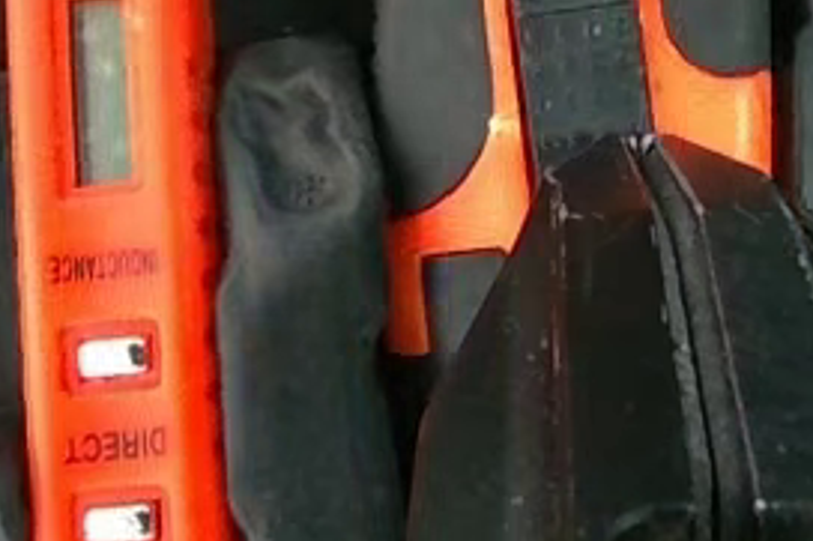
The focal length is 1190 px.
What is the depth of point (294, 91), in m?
0.108
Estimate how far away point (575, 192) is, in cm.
9.3
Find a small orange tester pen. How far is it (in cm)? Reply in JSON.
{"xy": [109, 7], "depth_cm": 10.3}
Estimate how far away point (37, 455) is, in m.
0.099
